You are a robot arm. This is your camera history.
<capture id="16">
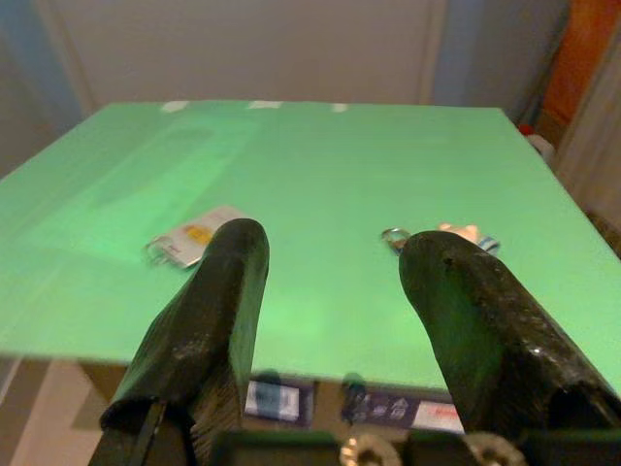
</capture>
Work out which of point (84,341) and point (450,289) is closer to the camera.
point (450,289)
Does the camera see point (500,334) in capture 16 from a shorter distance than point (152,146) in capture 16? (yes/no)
yes
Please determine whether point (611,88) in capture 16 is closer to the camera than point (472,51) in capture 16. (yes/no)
yes
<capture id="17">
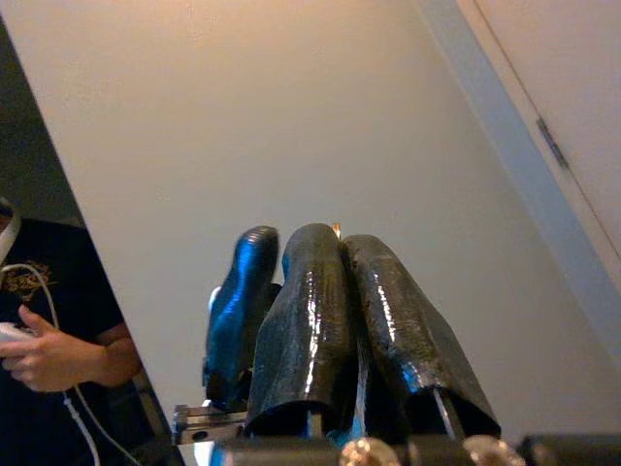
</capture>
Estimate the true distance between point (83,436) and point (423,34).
about 114.7 cm
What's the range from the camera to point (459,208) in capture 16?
about 39.5 cm
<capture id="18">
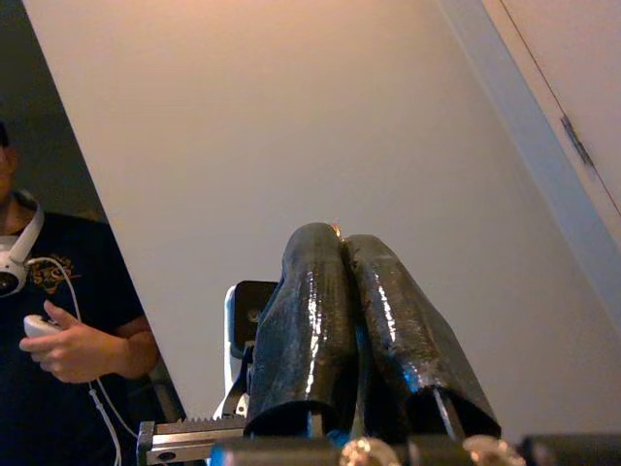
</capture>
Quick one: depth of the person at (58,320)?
about 69.7 cm
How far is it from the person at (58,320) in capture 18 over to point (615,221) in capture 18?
about 108.7 cm
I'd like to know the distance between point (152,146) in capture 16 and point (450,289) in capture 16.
about 51.5 cm
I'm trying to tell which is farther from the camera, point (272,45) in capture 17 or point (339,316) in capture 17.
point (272,45) in capture 17
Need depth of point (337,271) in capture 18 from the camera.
about 7.2 cm
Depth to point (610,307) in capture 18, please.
about 84.0 cm
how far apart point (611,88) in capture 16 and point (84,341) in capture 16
about 93.0 cm
